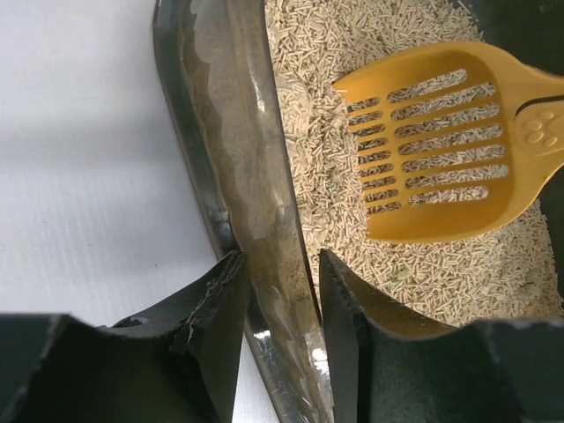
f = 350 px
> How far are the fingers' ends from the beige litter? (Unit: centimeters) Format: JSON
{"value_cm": 19.5}
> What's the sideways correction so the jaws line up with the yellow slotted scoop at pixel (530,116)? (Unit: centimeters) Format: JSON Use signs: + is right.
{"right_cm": 11.0}
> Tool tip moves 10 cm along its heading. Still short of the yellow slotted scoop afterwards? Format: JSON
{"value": false}
